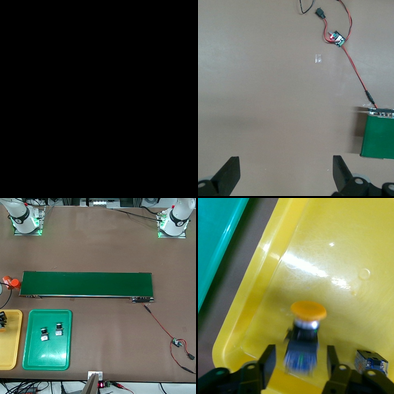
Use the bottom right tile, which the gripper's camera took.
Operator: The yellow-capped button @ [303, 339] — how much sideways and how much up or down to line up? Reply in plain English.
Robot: The planar move that aligns the end effector with the yellow-capped button @ [303, 339] is 0.1 centimetres to the right and 1.3 centimetres up.
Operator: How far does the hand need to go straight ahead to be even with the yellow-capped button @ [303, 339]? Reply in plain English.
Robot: Measured along the approach axis, the fingertips are short of the yellow-capped button @ [303, 339] by 0.9 centimetres.
